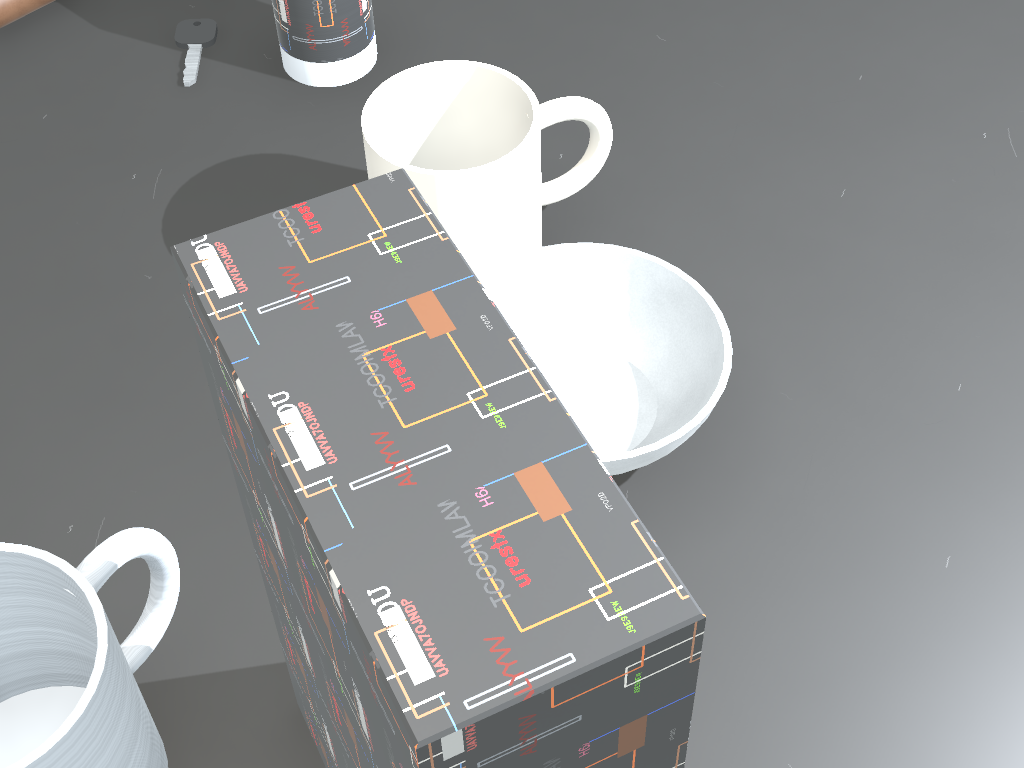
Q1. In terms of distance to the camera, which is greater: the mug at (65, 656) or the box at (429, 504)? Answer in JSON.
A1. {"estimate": "mug"}

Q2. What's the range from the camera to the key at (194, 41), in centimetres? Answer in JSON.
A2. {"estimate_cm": 76.0}

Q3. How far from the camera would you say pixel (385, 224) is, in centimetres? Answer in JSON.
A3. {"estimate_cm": 34.7}

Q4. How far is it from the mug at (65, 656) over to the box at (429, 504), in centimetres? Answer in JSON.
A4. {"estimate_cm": 25.7}

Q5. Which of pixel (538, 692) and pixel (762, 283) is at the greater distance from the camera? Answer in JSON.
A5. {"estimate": "pixel (762, 283)"}

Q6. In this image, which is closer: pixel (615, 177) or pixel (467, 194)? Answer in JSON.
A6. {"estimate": "pixel (467, 194)"}

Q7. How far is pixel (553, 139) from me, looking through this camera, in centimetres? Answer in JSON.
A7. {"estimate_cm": 70.8}

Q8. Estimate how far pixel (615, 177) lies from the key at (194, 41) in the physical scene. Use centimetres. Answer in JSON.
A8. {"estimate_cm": 23.8}

